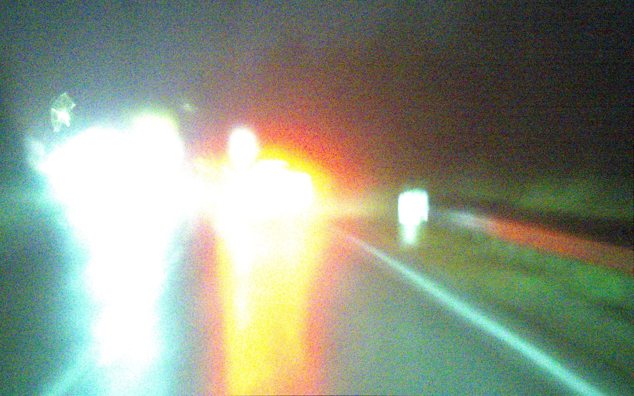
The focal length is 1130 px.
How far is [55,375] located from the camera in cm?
859

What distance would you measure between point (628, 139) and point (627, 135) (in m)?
0.47

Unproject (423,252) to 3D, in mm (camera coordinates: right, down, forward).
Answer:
(2024, 1088, 21144)

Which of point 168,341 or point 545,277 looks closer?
point 168,341

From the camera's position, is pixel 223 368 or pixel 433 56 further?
pixel 433 56

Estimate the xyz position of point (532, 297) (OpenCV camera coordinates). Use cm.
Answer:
(279, 131, 1448)

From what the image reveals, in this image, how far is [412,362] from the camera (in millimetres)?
9121

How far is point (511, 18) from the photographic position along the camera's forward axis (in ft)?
108

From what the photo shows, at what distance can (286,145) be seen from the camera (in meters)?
78.3

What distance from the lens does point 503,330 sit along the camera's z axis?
11228 millimetres

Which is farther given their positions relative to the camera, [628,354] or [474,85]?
[474,85]

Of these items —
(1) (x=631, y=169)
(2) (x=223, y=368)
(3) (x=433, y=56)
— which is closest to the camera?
(2) (x=223, y=368)

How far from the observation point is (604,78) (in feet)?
89.9

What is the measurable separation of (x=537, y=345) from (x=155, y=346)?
11.0 ft

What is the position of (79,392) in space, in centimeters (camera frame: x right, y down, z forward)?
(-166, 139, 799)

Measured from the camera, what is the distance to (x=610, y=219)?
2297cm

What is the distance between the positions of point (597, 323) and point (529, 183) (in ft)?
76.4

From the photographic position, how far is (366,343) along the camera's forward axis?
1019cm

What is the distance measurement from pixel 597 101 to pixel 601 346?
17.8m

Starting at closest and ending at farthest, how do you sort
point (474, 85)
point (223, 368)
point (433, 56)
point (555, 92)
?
point (223, 368)
point (555, 92)
point (474, 85)
point (433, 56)

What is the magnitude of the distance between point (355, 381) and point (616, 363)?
8.24 feet

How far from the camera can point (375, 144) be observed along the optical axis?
5550 centimetres

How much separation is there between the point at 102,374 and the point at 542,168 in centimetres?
2591
